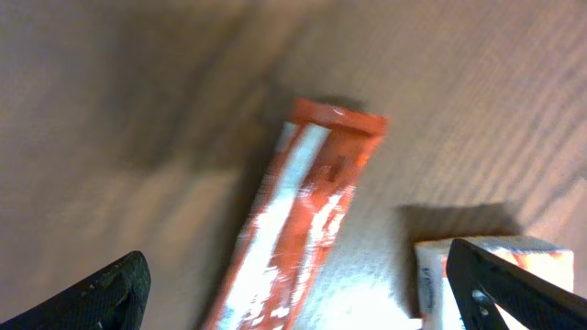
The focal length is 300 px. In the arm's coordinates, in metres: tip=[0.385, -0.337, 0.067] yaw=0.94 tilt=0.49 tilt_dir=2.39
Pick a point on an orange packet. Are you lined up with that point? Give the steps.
Orange packet: pixel (331, 137)
Going straight down, the gripper lands at: (284, 239)
Offset right in the picture ≈ 0.024 m
Offset up in the picture ≈ 0.051 m
Picture right, in the arm's axes = (cos(yaw), sin(yaw)) = (cos(0.94), sin(0.94)) = (0.590, 0.808)
Picture up, in the arm's axes = (-sin(yaw), cos(yaw)) = (-0.808, 0.590)
Move = offset right · picture right + offset up · picture up = 0.024 · (0.590, 0.808) + 0.051 · (-0.808, 0.590) = (-0.027, 0.049) m
Target = tip + move = (0.385, -0.337) + (-0.027, 0.049) = (0.358, -0.288) m
Length of the move = √((-0.027)² + 0.049²) = 0.056 m
Lined up (within 0.02 m)? 0.056 ≥ 0.02, so no
